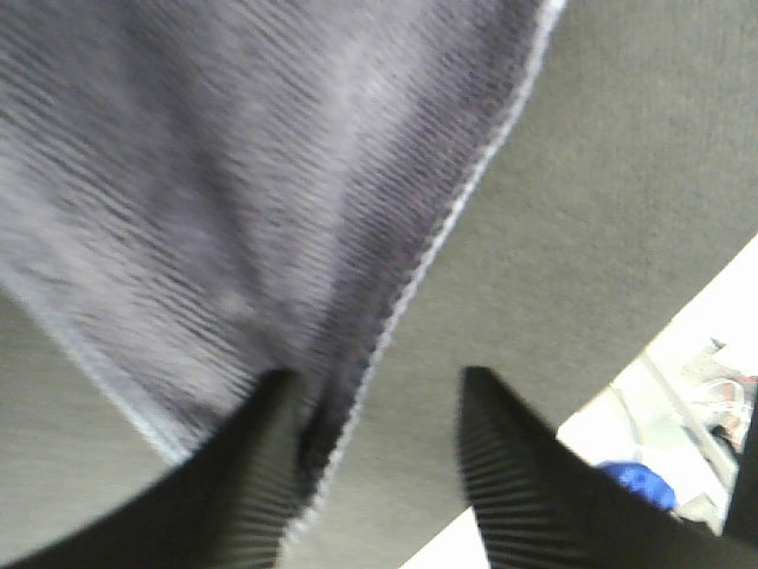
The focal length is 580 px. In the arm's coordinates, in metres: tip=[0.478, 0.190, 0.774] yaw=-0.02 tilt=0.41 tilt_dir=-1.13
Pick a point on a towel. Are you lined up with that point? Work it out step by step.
Towel: at (238, 178)
Where the gripper would land: (346, 278)
Gap right in the image ≈ -0.023 m
Gap up in the image ≈ 0.036 m
Image right, in the arm's axes = (cos(yaw), sin(yaw)) = (cos(-0.02), sin(-0.02)) = (1.000, -0.020)
Image up, in the arm's axes = (-sin(yaw), cos(yaw)) = (0.020, 1.000)
Move = gap right * image right + gap up * image up = -0.023 * (1.000, -0.020) + 0.036 * (0.020, 1.000) = (-0.022, 0.036) m
New position = tip + move = (0.478, 0.190) + (-0.022, 0.036) = (0.456, 0.226) m
Distance to move = sqrt((-0.022)^2 + 0.036^2) = 0.042 m
Lined up (within 0.02 m)? 0.042 >= 0.02, so no
